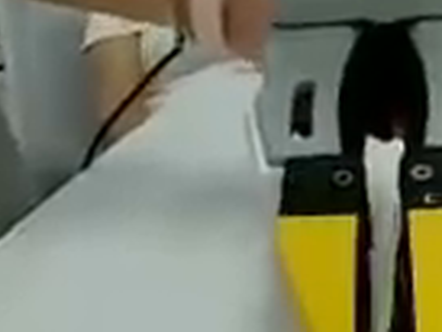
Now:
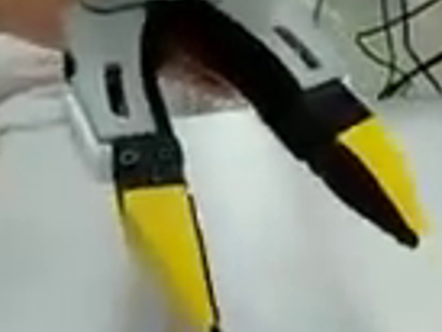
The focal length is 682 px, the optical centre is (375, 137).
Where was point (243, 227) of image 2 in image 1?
hidden
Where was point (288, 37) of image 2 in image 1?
moved
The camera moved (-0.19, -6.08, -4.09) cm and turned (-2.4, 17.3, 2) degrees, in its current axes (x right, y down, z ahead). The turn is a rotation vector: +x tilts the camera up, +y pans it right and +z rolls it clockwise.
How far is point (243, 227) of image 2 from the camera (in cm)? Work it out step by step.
Match in image 1: hidden, so can't triangulate
Depth ≈ 40.7 cm
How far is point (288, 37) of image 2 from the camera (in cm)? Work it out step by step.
Match in image 1: it moved, so can't triangulate
Depth ≈ 26.8 cm
